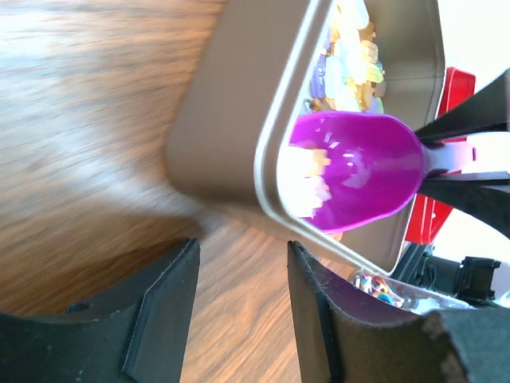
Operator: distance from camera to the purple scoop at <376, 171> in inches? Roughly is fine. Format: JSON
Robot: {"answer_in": 7}
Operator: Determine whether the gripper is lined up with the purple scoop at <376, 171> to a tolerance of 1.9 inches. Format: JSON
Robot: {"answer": false}
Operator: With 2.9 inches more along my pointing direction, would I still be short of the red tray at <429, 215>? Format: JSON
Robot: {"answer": true}
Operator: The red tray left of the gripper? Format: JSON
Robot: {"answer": false}
